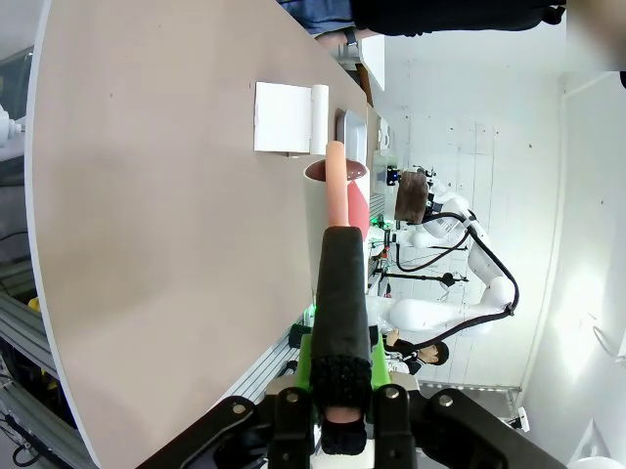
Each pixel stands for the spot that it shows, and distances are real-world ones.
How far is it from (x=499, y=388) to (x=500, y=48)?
3964 millimetres

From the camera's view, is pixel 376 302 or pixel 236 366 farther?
pixel 376 302

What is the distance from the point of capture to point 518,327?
3.592m

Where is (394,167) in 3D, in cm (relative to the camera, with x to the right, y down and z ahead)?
(62.0, -54.7, 260.1)

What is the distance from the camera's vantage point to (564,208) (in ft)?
10.142

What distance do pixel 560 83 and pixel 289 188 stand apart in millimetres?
4009

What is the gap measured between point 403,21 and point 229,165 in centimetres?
56.9

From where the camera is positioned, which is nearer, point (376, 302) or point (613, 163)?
point (376, 302)

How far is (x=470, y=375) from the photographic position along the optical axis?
3.893 meters

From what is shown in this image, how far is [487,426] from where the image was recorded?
0.082 metres

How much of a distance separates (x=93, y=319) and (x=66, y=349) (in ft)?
0.123

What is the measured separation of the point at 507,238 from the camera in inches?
138.86

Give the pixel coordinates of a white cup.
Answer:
(318,213)

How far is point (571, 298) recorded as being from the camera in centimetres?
272.2

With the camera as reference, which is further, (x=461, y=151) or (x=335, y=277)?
(x=461, y=151)

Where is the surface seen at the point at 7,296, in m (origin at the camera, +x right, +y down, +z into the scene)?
(-0.605, 0.112, 0.510)

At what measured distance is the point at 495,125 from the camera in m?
3.389

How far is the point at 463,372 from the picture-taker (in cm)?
392.6
